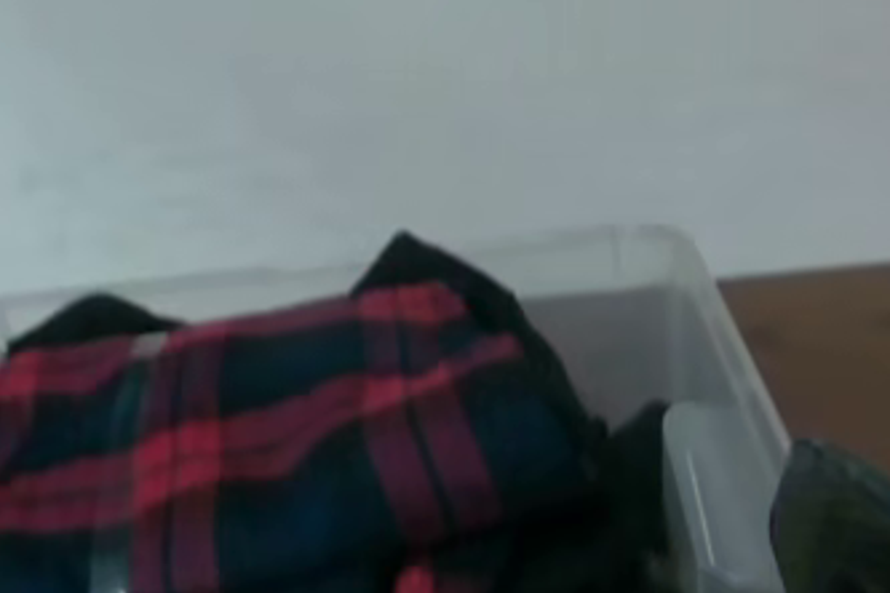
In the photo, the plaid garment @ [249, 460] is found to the left of the gripper.
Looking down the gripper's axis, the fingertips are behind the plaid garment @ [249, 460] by 13.6 cm.
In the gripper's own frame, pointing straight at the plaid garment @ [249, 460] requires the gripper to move down.
